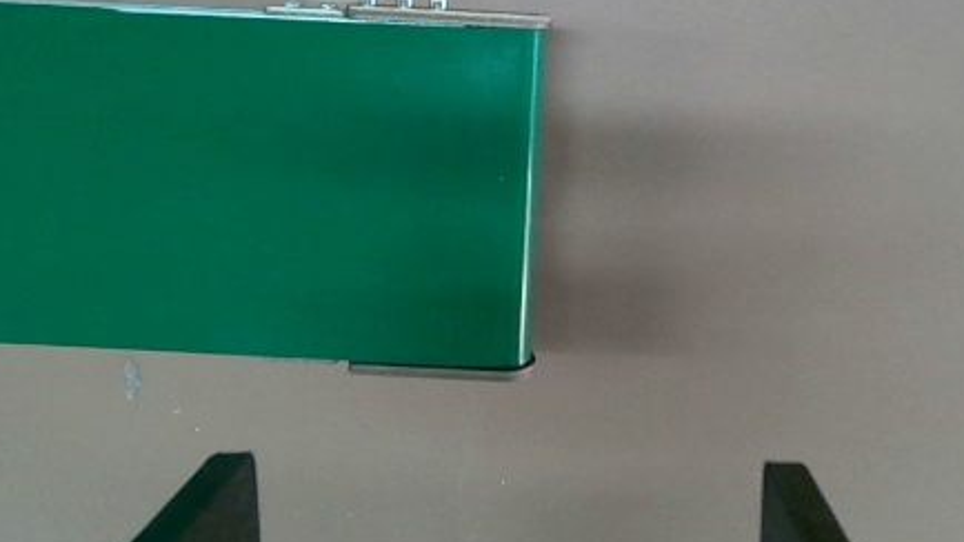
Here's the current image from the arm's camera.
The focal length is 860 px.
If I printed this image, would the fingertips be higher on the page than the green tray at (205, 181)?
no

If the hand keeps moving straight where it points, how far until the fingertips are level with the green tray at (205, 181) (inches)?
7.9

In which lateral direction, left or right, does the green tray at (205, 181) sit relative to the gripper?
left

